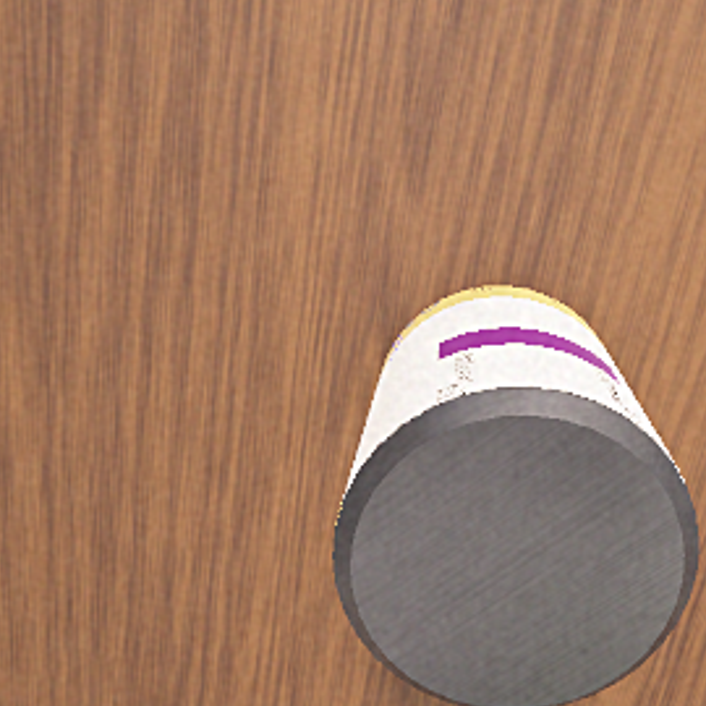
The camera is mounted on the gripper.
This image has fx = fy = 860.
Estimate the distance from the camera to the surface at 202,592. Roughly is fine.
30 centimeters

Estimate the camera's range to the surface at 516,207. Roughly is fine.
25 centimeters

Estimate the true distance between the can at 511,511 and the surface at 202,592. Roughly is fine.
17 centimeters

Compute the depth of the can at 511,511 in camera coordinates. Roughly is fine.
16 centimeters

